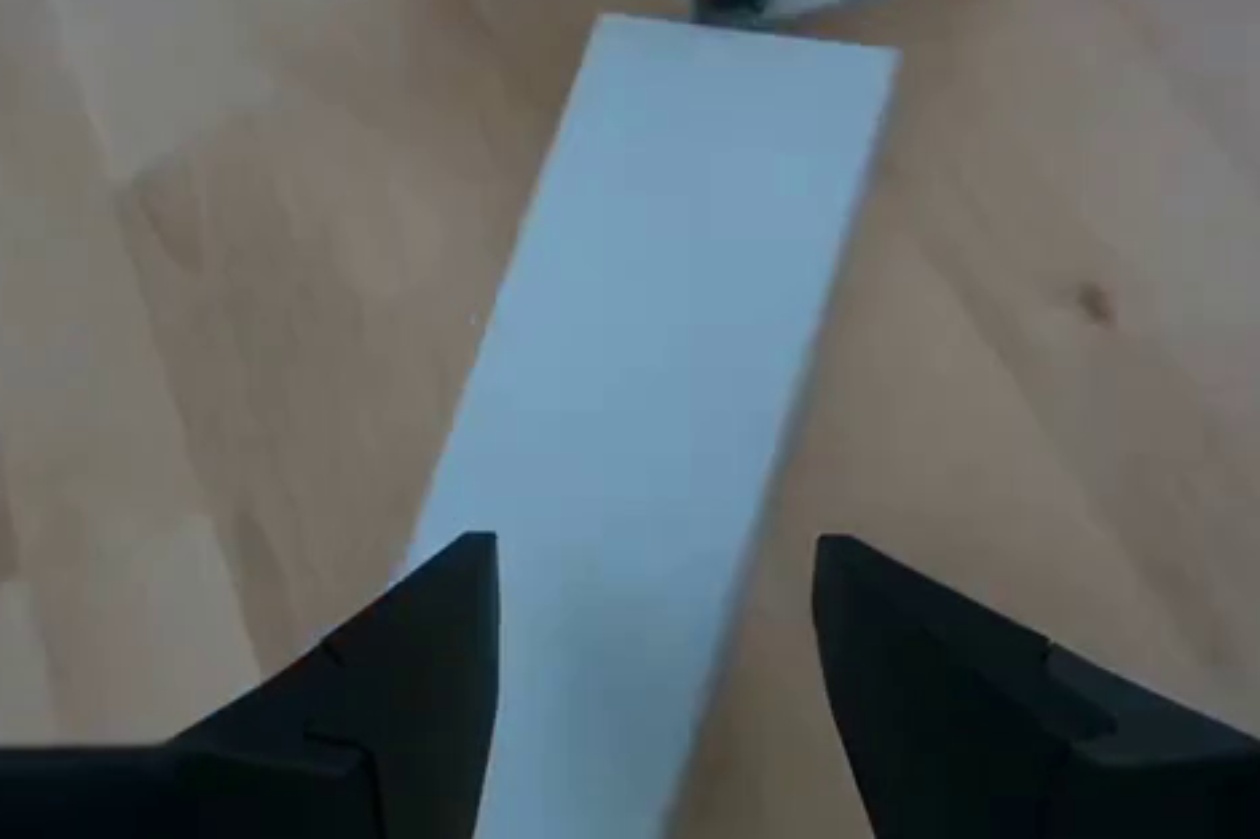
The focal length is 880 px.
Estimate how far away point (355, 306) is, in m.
0.16
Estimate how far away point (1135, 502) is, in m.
0.12
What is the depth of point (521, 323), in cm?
14.6
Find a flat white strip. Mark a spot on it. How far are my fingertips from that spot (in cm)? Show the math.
Where the fingertips would meet: at (650, 574), depth ≈ 10.9 cm
Flat white strip: at (615, 475), depth ≈ 13.6 cm
Forward = object depth - fingertip depth = 13.6 - 10.9 = 2.7 cm
Right of the fingertips ≈ -0.3 cm
Down from the fingertips ≈ -1.1 cm
Total distance = √(forward² + right² + down²) = √(2.7² + (-0.3)² + (-1.1)²) = 2.9 cm
